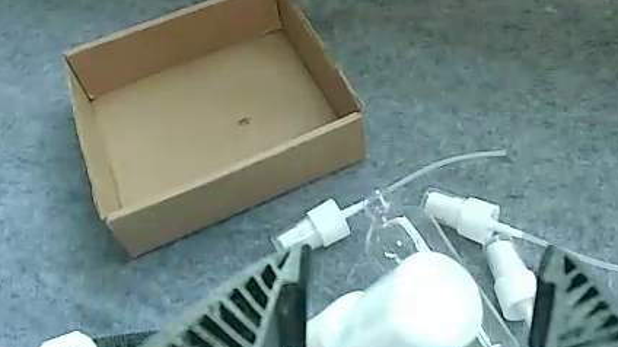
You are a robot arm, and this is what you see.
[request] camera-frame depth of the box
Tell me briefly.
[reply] The depth is 14.7 inches.
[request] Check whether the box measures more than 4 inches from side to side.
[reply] yep
